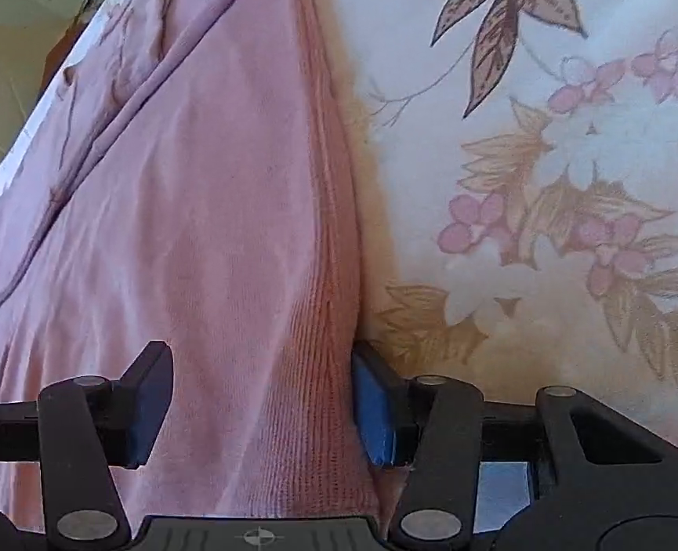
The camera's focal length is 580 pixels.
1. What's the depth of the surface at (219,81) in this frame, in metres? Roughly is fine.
0.27m
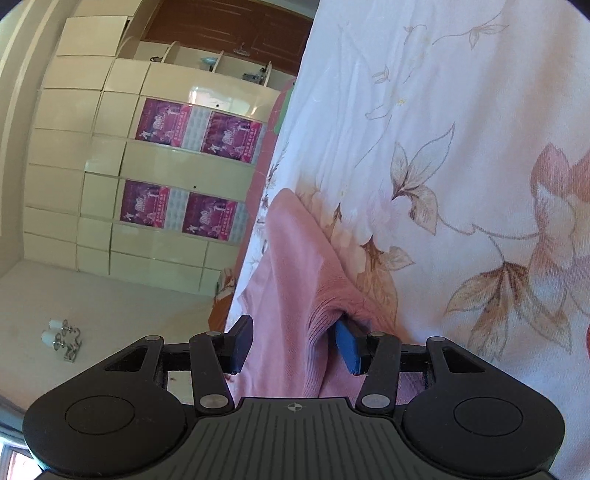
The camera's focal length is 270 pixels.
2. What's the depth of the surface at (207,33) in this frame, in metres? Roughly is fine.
2.03m
